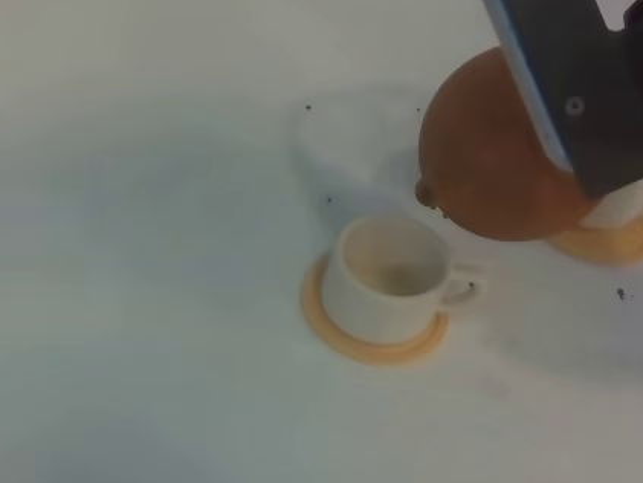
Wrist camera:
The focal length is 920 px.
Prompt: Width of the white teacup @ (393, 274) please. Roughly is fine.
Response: around 6 centimeters

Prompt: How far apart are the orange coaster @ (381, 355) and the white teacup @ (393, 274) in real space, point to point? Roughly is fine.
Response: around 4 centimeters

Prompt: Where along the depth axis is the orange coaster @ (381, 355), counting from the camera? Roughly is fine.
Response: around 45 centimeters

